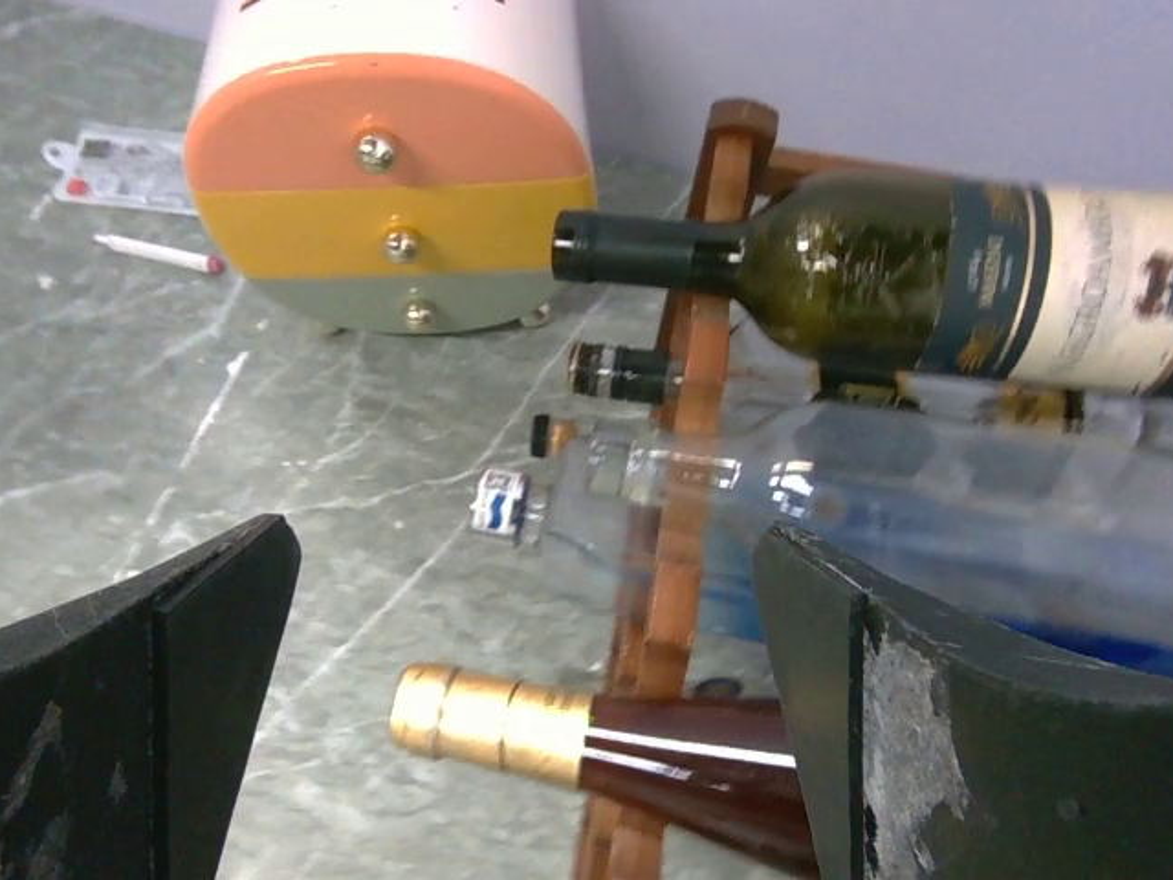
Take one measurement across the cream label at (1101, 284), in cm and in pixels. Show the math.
Real size: about 6.6 cm
Edges: (1093, 387), (1109, 193)
Apparent size = sqrt((1109 - 1093)^2 + (387 - 193)^2) = 195 px
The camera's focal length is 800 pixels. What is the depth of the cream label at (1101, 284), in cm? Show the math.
Distance = focal length * real size / apparent size = 800 * 6.6 / 195 = 27.1 cm
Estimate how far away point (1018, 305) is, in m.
0.268
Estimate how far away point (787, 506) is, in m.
0.265
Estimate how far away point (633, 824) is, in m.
0.247
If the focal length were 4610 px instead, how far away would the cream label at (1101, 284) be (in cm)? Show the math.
Distance = focal length * real size / apparent size = 4610 * 6.6 / 195 = 156.0 cm
